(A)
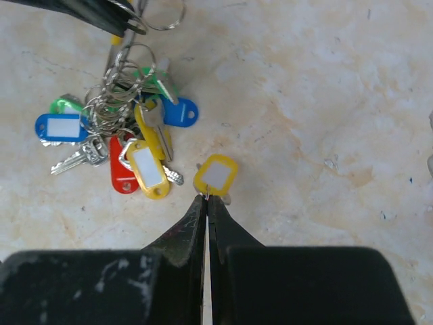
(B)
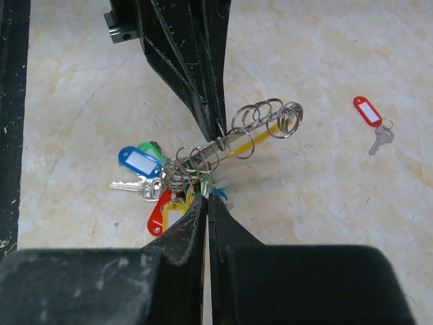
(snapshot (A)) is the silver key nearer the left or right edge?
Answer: Left.
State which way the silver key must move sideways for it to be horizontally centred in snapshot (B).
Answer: Left.
